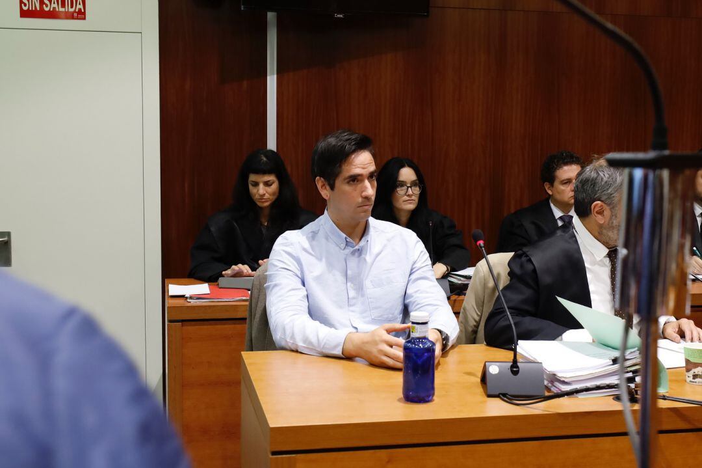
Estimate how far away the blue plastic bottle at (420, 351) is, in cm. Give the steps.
Edges: (419, 311), (418, 403)
Physical span ≈ 21.2 cm
Span in the image = √((419 - 418)² + (403 - 311)²) = 92 px
Focal length ≈ 730 px
Depth = focal length · physical span / span in the image = 730 · 21.2 / 92 = 168.2 cm
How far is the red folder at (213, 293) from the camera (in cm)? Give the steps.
Edges: (186, 297), (249, 296)
Physical span ≈ 28.6 cm
Span in the image = √((249 - 186)² + (297 - 296)²) = 63 px
Depth = focal length · physical span / span in the image = 730 · 28.6 / 63 = 331.4 cm
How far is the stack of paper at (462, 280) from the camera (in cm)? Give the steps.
Edges: (446, 277), (472, 277)
Physical span ≈ 13.0 cm
Span in the image = 472 - 446 = 26 px
Depth = focal length · physical span / span in the image = 730 · 13.0 / 26 = 365.0 cm
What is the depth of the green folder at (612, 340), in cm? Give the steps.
Edges: (557, 296), (668, 382)
Physical span ≈ 35.9 cm
Span in the image = √((668 - 557)² + (382 - 296)²) = 140 px
Depth = focal length · physical span / span in the image = 730 · 35.9 / 140 = 187.2 cm
